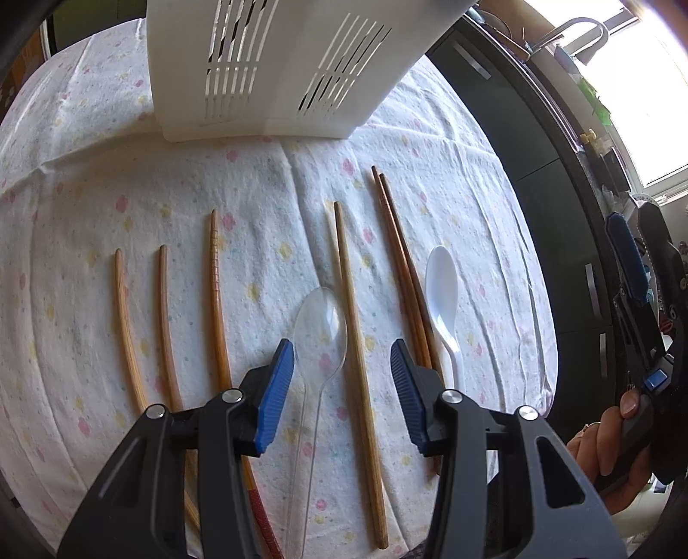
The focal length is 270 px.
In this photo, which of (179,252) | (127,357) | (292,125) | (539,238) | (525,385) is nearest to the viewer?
(127,357)

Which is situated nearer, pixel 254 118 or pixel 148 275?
pixel 148 275

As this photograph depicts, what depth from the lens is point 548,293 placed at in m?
0.512

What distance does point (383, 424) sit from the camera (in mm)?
139

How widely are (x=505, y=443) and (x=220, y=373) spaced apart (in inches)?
4.72

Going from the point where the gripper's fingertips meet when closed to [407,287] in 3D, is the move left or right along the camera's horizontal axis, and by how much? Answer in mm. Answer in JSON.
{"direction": "right", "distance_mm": 41}

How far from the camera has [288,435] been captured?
0.385 ft

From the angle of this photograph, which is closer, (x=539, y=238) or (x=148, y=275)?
(x=148, y=275)

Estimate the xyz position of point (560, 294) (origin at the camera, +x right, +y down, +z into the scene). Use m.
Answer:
(0.534, 0.031, 0.483)

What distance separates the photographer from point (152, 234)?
0.109 meters

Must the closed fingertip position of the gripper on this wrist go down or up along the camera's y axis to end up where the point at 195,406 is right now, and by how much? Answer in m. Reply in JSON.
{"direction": "down", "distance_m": 0.025}

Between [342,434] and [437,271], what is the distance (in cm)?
11.7

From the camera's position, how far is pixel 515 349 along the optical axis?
0.680 feet

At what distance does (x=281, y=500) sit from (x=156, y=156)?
208mm

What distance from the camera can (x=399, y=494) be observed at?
0.434 feet

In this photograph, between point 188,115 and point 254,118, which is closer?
point 188,115

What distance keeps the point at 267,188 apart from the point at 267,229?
1.01 inches

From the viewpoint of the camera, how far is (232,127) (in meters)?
0.127

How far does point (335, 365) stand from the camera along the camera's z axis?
0.136 metres

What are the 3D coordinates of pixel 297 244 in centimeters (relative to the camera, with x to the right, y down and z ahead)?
(-2.4, -2.0, 14.1)

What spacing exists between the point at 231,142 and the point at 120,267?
9.6 centimetres

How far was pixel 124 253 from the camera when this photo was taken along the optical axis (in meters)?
0.101

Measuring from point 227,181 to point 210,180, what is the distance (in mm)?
10

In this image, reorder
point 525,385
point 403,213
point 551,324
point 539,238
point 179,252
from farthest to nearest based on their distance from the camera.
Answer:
point 539,238 > point 551,324 > point 525,385 > point 403,213 > point 179,252

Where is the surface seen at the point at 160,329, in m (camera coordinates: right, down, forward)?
(-0.086, 0.023, 0.103)

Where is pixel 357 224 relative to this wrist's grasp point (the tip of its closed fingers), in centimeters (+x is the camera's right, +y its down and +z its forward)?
(1.0, -7.0, 2.9)

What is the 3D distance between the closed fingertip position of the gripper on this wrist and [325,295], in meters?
0.031
